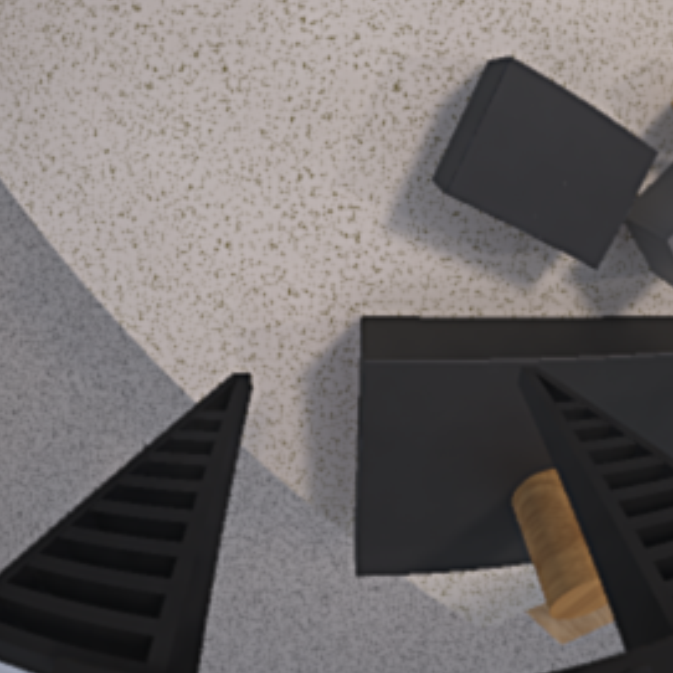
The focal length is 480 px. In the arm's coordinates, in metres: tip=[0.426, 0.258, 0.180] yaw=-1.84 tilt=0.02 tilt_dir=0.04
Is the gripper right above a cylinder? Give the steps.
Cylinder: at (557, 547)
Where the gripper would land: (365, 223)
Error right in the image ≈ 0.090 m
Error up in the image ≈ -0.127 m
Image right, in the arm's axes = (cos(yaw), sin(yaw)) = (cos(-1.84), sin(-1.84)) = (-0.266, -0.964)
Image up, in the arm's axes = (-sin(yaw), cos(yaw)) = (0.964, -0.266)
Move = error right × image right + error up × image up = 0.090 × (-0.266, -0.964) + (-0.127) × (0.964, -0.266) = (-0.146, -0.053) m
New position = tip + move = (0.426, 0.258) + (-0.146, -0.053) = (0.280, 0.205) m
Length of the move = √((-0.146)² + (-0.053)²) = 0.155 m
Lined up (within 0.02 m)? 0.155 ≥ 0.02, so no
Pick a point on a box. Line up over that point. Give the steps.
Box: at (545, 162)
Where the gripper would land: (365, 223)
Error right in the image ≈ 0.072 m
Error up in the image ≈ 0.036 m
Image right, in the arm's axes = (cos(yaw), sin(yaw)) = (cos(-1.84), sin(-1.84)) = (-0.266, -0.964)
Image up, in the arm's axes = (-sin(yaw), cos(yaw)) = (0.964, -0.266)
Move = error right × image right + error up × image up = 0.072 × (-0.266, -0.964) + 0.036 × (0.964, -0.266) = (0.016, -0.079) m
New position = tip + move = (0.426, 0.258) + (0.016, -0.079) = (0.442, 0.179) m
Length of the move = √(0.016² + (-0.079)²) = 0.081 m
Lined up already (within 0.02 m)? 0.081 ≥ 0.02, so no
